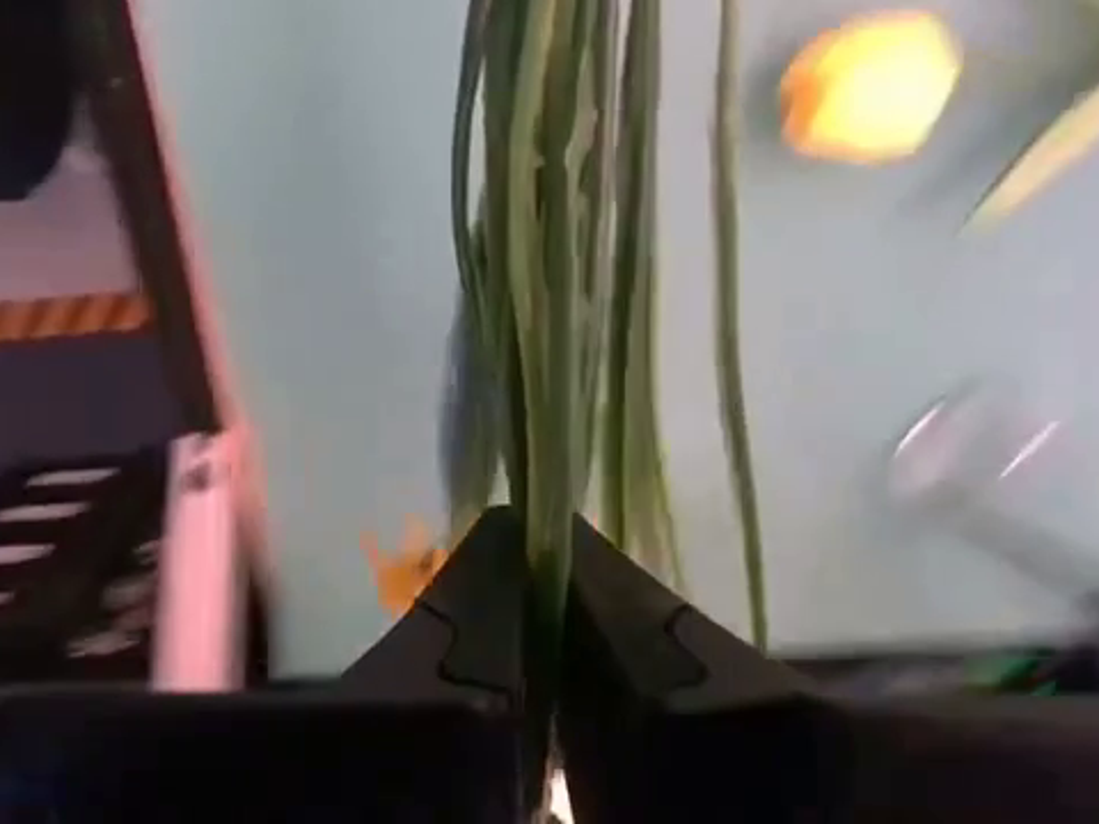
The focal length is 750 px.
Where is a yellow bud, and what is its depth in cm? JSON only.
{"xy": [871, 78], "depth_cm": 20.3}
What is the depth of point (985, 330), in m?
0.262
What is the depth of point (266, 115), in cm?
23.1
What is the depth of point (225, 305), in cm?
25.9
